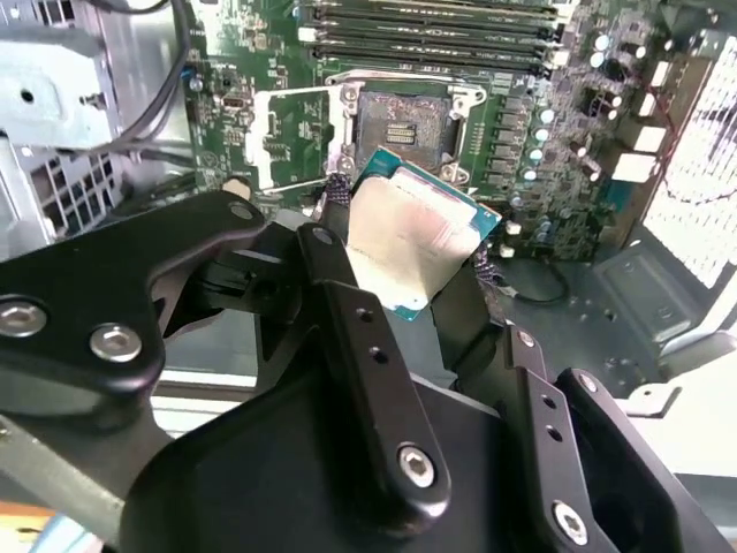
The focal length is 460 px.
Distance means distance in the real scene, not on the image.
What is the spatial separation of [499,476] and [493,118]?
0.268 m

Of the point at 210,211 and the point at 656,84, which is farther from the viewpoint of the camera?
the point at 656,84

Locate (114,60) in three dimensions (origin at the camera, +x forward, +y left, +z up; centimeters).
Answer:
(29.7, 16.6, 14.1)

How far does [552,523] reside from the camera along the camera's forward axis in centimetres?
6.4

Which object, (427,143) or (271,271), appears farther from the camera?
(427,143)

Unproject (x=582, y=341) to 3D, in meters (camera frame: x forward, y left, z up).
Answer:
(0.285, -0.135, -0.042)

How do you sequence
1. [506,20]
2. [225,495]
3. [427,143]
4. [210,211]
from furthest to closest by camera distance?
[427,143]
[506,20]
[210,211]
[225,495]

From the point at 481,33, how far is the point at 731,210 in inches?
6.53

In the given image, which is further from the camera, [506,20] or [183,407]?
[506,20]

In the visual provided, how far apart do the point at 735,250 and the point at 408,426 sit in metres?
0.240

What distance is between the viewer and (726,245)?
0.231 m

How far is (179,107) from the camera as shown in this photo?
0.313m

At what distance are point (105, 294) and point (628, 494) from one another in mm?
100

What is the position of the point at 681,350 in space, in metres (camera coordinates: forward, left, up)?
(0.232, -0.162, -0.039)

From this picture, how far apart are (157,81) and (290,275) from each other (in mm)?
267

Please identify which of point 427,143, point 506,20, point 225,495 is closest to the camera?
point 225,495

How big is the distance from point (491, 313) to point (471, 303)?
1.1 cm

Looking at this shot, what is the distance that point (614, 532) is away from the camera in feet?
0.283

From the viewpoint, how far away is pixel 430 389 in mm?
87

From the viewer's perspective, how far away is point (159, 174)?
0.345m

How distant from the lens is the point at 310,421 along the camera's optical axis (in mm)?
69

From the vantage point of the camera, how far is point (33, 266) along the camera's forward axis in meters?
0.065

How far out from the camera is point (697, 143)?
255 mm
